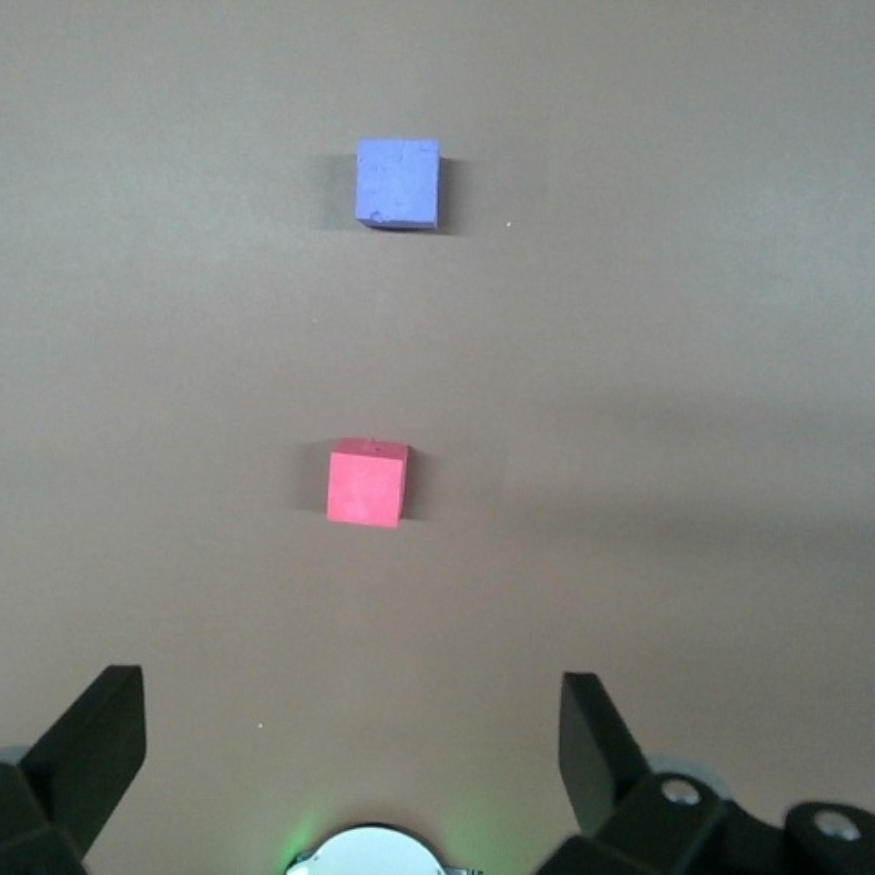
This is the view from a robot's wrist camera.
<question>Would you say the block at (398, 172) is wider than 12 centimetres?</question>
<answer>No</answer>
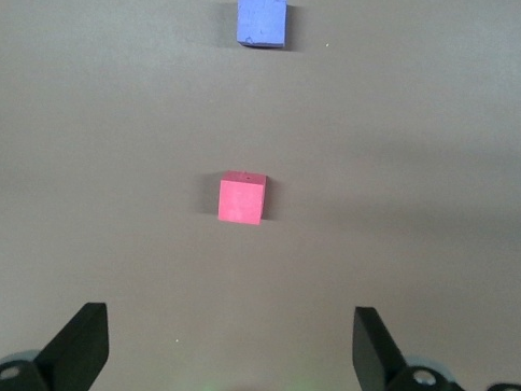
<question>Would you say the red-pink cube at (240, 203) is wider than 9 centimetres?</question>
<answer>No</answer>
